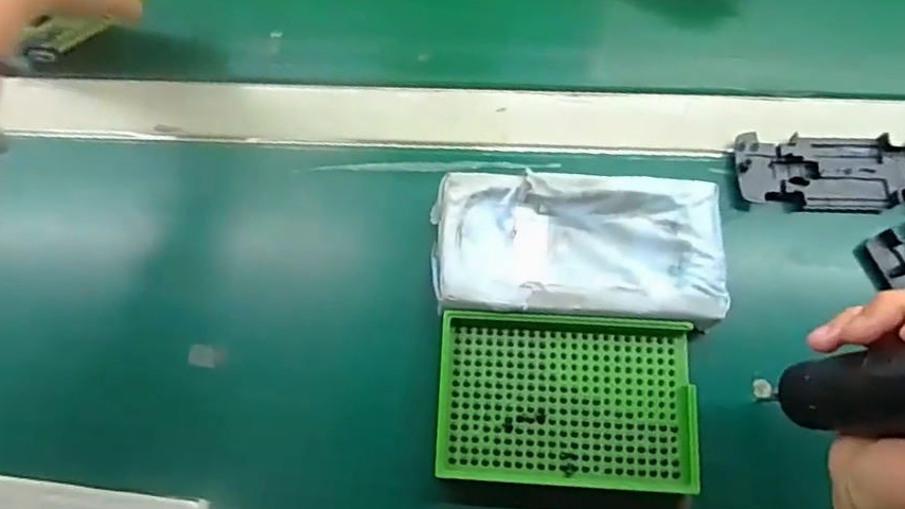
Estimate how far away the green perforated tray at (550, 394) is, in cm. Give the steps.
Endpoints: (438, 393), (698, 412)
Physical span: about 14.4 cm
Apparent span = sqrt((698 - 438)^2 + (412 - 393)^2) = 261 px
Focal length: about 660 px
Distance from the camera = focal length * physical span / apparent span = 660 * 14.4 / 261 = 36.4 cm
